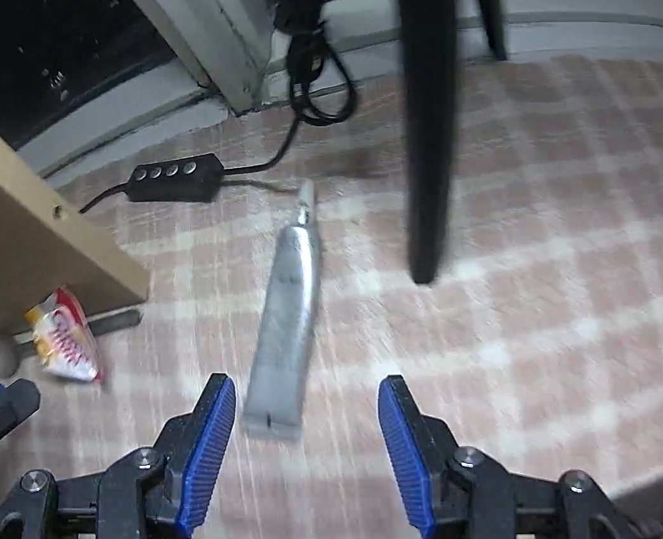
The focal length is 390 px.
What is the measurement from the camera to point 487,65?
7.75 inches

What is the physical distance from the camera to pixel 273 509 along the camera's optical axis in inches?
6.02

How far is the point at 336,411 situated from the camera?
162 millimetres

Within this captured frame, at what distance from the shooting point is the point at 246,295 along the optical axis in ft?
0.616

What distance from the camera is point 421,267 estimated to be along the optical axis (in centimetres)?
16.0

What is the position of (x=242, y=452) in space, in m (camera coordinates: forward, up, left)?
(0.165, -0.086, 0.041)

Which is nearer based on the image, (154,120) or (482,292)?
(482,292)

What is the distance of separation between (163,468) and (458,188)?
0.168 meters

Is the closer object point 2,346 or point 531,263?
point 531,263

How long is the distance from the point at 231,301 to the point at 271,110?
0.386 ft

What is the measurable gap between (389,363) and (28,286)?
0.201 meters

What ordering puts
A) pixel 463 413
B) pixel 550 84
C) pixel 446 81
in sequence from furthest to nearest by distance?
pixel 550 84
pixel 463 413
pixel 446 81

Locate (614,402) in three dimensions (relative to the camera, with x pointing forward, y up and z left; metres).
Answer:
(0.132, -0.057, -0.128)

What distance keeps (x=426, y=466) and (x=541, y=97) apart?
8.02 inches

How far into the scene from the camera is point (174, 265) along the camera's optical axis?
0.204 m

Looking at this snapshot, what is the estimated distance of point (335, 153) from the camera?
201 millimetres

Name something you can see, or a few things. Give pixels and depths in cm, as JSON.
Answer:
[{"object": "sachet", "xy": [68, 345], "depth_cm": 18.0}, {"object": "black stand leg", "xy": [426, 113], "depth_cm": 10.6}, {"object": "silver tube", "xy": [287, 315], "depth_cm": 17.9}, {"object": "black inline switch", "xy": [175, 177], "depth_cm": 20.7}]

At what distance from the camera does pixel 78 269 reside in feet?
0.546
